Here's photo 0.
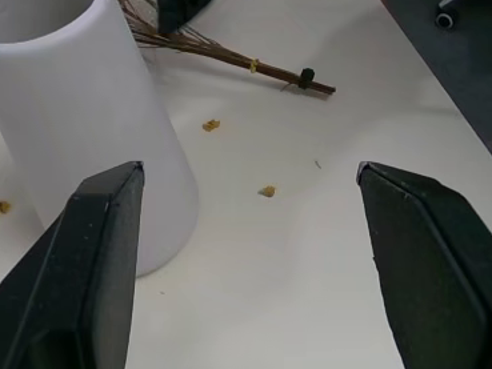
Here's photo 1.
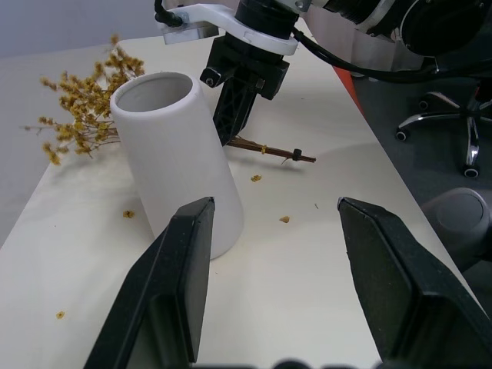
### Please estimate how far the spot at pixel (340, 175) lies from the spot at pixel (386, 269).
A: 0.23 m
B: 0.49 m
A

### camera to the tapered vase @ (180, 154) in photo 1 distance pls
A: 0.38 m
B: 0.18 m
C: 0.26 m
B

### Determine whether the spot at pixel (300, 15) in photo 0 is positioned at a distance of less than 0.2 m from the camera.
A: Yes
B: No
B

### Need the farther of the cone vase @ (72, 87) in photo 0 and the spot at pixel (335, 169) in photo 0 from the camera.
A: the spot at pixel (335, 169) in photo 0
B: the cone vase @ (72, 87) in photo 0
A

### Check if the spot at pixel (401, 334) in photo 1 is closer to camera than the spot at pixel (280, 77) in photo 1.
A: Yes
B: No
A

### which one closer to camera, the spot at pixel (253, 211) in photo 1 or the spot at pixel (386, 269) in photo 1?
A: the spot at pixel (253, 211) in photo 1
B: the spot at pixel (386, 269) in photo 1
B

